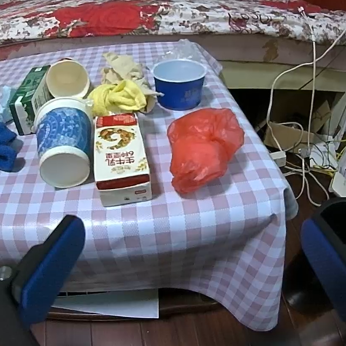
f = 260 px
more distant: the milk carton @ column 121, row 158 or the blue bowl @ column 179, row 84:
blue bowl
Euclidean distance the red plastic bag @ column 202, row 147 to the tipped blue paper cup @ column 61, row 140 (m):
0.135
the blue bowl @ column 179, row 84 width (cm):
7.0
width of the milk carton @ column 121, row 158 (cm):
5.1
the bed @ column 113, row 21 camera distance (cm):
62.0
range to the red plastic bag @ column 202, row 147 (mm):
237
